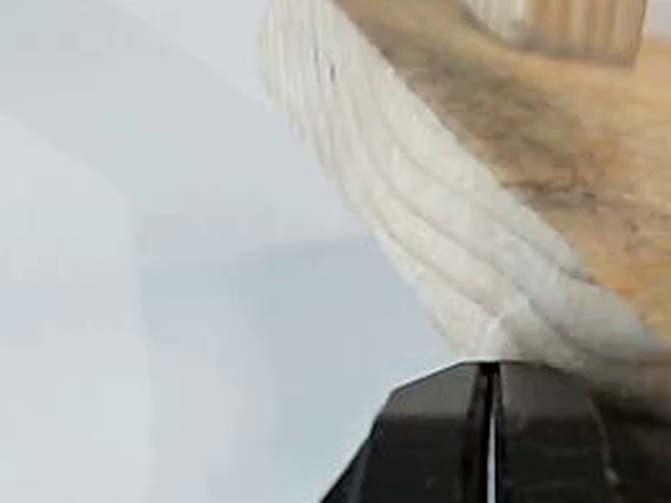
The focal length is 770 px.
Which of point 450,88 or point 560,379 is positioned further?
point 450,88

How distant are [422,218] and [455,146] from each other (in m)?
0.01

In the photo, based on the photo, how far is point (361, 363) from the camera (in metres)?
0.17

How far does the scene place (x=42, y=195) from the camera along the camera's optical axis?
0.599ft

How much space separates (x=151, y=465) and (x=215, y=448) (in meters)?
0.01

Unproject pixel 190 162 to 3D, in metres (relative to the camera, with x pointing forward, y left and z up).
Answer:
(0.196, 0.033, 0.021)

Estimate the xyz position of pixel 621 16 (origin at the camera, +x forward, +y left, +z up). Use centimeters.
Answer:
(14.9, -5.6, 4.6)

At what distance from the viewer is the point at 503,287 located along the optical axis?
10.1 centimetres

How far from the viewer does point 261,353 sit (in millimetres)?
170

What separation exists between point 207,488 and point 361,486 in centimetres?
9.0

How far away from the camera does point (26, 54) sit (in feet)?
0.67

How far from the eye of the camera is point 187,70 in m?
0.21

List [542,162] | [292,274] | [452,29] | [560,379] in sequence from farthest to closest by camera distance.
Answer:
[292,274] > [452,29] > [542,162] > [560,379]

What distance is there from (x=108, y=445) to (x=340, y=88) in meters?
0.08

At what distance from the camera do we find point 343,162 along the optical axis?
137 mm

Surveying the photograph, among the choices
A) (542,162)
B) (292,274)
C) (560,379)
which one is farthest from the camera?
(292,274)

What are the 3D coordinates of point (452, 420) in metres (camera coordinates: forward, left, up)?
(0.076, -0.012, -0.017)

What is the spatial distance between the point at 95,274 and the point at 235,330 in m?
0.03

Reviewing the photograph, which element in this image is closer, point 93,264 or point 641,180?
point 641,180

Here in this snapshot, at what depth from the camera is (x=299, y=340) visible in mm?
173

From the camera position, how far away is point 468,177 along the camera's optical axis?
0.346 feet

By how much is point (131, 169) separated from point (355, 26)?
0.264 ft

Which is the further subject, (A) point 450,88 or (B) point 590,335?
(A) point 450,88
